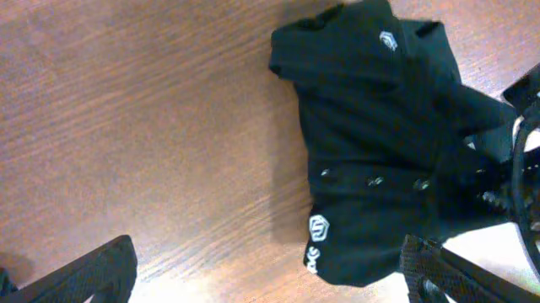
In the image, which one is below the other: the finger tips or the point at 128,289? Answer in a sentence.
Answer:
In the image, the point at 128,289 is below the finger tips.
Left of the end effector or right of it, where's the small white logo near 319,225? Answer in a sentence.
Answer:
To line up with the small white logo near 319,225, the gripper must shift right.
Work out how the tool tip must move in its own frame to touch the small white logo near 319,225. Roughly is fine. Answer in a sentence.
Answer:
Using the gripper's own axes, the move from the fingertips to the small white logo near 319,225 is 4 cm right, 10 cm down and 12 cm forward.
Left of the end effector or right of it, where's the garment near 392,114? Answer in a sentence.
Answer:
To line up with the garment near 392,114, the gripper must shift right.
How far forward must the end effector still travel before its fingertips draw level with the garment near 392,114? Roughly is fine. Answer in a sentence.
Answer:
The forward offset of the garment near 392,114 from the gripper's fingertips along the gripper's pointing direction is 16 cm.
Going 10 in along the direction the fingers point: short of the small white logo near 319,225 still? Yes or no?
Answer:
No
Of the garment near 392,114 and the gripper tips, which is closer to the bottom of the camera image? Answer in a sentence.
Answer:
The gripper tips are closer to the bottom edge than the garment near 392,114.
